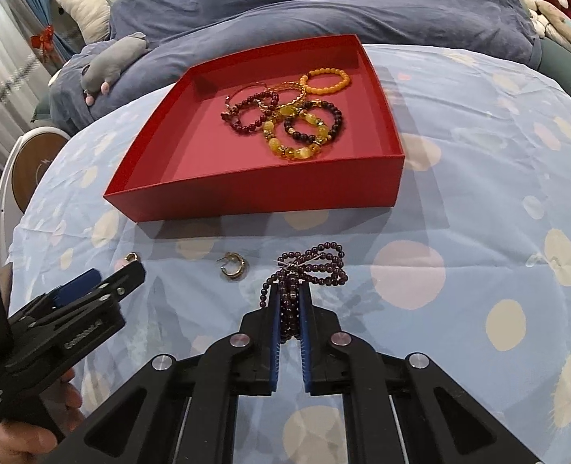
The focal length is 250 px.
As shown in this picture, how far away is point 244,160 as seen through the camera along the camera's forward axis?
0.23 meters

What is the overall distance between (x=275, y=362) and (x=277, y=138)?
0.671 feet

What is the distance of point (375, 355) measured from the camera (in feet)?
0.23

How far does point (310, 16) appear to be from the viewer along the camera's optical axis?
1.943 ft

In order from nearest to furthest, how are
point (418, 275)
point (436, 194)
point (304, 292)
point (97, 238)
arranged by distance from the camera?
point (304, 292), point (418, 275), point (436, 194), point (97, 238)

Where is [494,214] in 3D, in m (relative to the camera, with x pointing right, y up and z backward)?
(0.157, 0.013, -0.140)

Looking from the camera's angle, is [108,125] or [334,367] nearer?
[334,367]

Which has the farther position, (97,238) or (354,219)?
(97,238)

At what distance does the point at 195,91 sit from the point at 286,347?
35.4cm

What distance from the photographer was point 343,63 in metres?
0.27

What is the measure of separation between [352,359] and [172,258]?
168 millimetres

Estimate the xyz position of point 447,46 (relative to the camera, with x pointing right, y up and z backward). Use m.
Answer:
(0.526, 0.607, -0.518)

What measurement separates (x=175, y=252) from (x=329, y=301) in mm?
129

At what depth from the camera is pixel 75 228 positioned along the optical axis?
26.1 centimetres

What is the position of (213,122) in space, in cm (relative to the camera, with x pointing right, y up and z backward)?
(-8.8, 13.2, -27.6)

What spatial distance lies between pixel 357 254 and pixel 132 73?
3.840 feet

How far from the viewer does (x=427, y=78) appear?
0.23 metres

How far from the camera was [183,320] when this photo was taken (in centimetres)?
16.4

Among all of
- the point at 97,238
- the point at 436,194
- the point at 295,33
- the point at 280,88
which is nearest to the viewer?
the point at 436,194

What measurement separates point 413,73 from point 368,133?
0.15 meters

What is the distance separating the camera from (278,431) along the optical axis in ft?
0.37

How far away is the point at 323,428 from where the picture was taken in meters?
0.11

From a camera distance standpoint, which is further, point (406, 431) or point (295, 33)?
point (295, 33)
